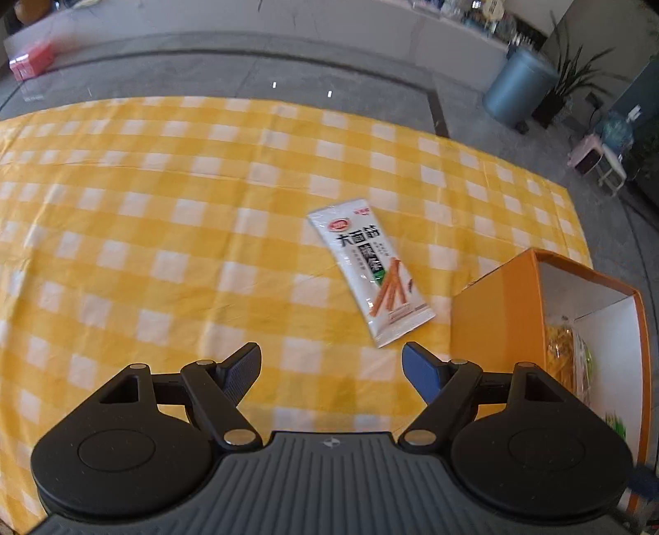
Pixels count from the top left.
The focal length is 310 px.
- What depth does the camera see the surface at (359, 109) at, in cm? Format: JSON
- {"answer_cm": 97}
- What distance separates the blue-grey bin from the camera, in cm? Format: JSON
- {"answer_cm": 102}
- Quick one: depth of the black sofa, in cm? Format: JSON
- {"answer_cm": null}
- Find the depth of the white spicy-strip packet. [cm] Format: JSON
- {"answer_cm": 26}
